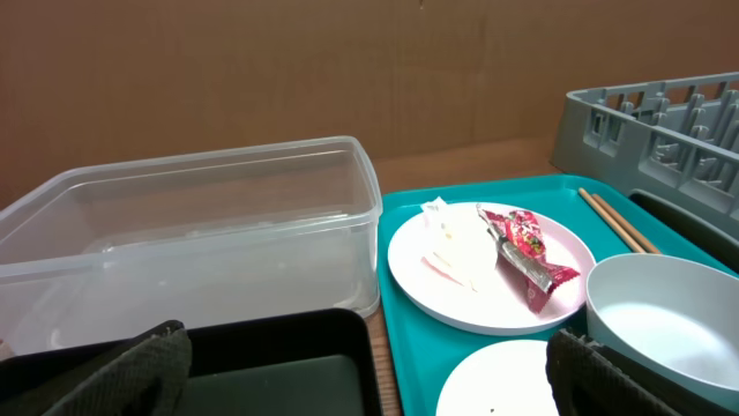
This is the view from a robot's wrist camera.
From the fingertips, the distance to the chopstick seen at [594, 203] comes to 44cm.
From the fingertips, the distance to the bowl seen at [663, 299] comes to 31cm.
